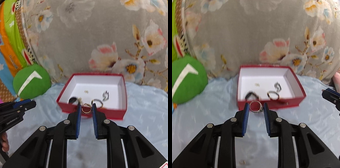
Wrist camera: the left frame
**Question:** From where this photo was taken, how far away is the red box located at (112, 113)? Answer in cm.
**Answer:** Depth: 29.9 centimetres.

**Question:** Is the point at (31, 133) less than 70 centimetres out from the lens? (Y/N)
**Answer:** Y

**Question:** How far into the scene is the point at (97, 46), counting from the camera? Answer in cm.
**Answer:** 38.7 centimetres.

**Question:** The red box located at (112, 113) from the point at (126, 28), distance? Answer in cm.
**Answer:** My estimate is 39.6 centimetres.

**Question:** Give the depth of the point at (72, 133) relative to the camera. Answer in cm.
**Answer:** Maybe 6.6 centimetres.

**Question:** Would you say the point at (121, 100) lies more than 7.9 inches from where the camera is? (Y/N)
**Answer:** Y

